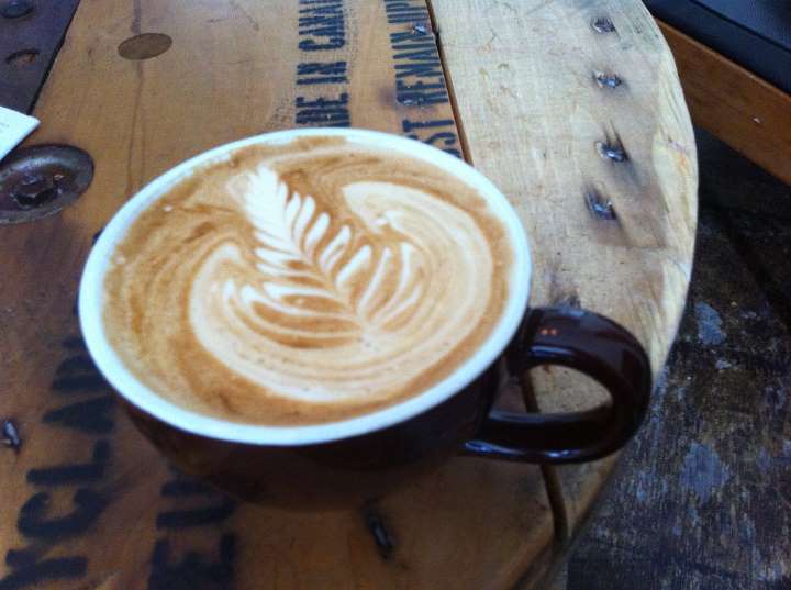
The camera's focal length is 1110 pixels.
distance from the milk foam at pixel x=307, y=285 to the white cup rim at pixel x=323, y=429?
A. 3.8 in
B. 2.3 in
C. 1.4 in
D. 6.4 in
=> B
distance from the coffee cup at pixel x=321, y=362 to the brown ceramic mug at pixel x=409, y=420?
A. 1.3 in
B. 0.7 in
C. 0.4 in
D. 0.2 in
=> A
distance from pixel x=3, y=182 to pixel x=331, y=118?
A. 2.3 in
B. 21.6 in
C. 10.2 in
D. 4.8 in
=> D
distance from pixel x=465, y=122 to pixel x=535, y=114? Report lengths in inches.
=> 1.0 in
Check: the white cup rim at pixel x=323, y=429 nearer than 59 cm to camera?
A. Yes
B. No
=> A
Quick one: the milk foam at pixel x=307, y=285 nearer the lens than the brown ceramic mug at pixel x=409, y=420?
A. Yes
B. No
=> B
